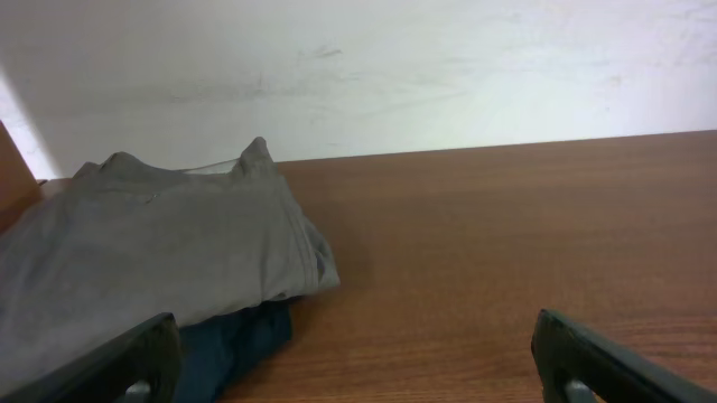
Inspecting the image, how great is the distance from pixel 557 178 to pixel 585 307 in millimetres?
248

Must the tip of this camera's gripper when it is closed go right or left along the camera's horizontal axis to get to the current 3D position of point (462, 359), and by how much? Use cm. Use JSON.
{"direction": "right", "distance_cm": 7.9}

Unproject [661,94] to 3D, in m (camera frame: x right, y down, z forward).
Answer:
(0.488, -0.175, 0.582)

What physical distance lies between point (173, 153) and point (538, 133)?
62.2cm

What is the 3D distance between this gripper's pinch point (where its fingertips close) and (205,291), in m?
0.186

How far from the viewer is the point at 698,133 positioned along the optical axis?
603 millimetres

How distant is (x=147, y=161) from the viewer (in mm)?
627

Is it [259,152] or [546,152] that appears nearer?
[259,152]

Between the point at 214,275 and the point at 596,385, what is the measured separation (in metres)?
0.236

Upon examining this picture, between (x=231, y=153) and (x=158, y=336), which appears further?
(x=231, y=153)

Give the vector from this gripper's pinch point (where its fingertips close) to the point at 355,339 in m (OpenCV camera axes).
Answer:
(-0.003, 0.079, 0.203)

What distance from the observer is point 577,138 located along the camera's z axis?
61.8 cm

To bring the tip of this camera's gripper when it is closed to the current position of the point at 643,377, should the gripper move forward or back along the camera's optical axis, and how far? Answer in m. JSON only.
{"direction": "back", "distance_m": 0.035}

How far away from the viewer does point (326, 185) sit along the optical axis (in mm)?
541

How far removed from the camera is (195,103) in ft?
1.898

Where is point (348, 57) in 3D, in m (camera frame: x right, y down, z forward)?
(-0.017, -0.219, 0.548)

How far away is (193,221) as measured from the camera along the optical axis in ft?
0.965

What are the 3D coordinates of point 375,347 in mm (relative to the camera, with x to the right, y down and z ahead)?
(13, 116, 290)

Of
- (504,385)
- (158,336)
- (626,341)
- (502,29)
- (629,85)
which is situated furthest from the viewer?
(629,85)

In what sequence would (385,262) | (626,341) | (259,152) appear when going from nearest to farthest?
(626,341) → (385,262) → (259,152)

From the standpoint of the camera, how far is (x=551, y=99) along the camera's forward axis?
58.3cm

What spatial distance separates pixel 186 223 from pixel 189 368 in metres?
0.112

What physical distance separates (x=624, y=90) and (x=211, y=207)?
641mm

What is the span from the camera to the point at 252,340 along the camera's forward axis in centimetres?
26.9

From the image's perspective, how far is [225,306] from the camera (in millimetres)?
248

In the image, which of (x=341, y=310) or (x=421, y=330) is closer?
(x=421, y=330)

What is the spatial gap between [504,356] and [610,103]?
0.514 metres
